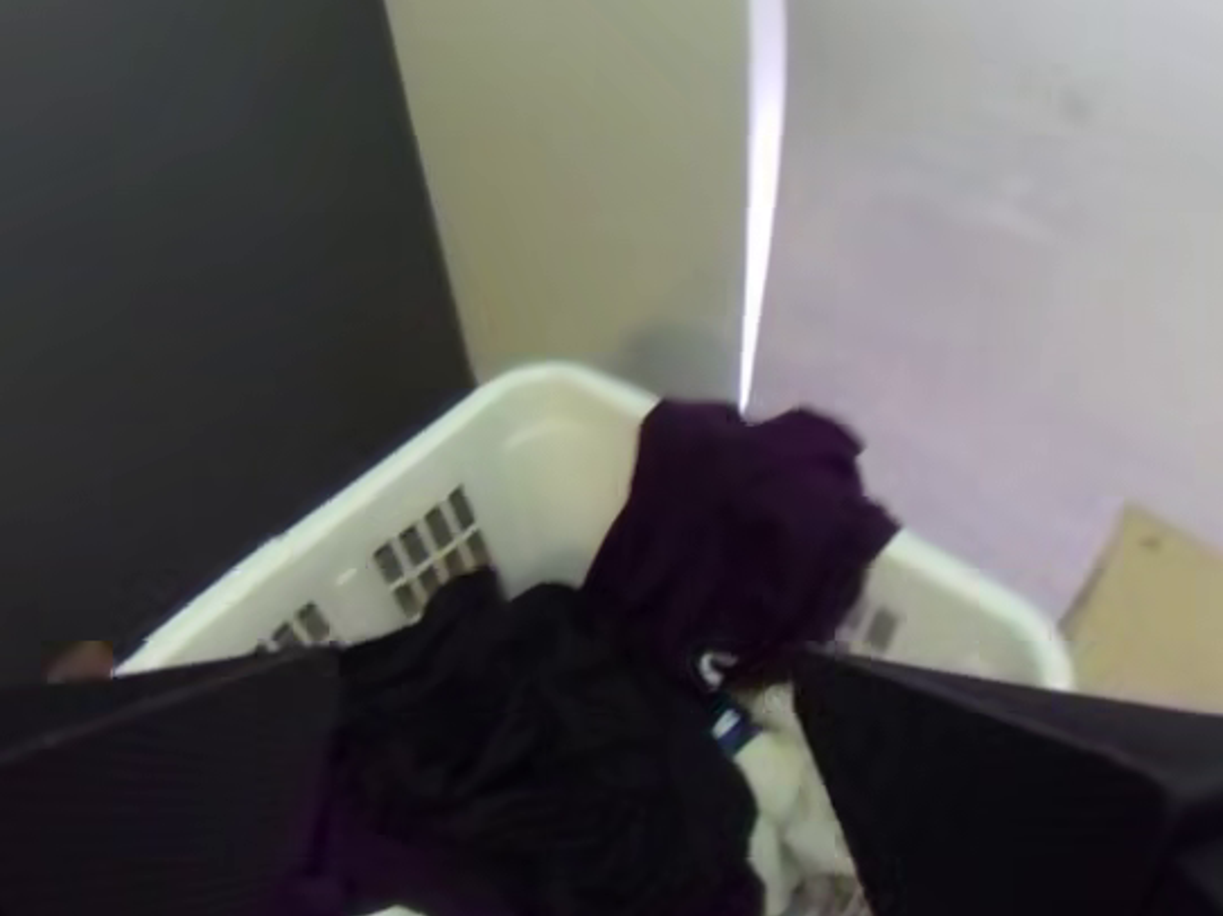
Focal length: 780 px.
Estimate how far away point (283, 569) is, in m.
0.451
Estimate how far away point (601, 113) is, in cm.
73.4
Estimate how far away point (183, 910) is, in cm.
6.4
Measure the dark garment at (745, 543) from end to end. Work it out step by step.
Real span ≈ 18.3 cm
Opposite edges: (694, 683), (796, 408)
Apparent span = sqrt((796 - 694)^2 + (683 - 408)^2) = 293 px
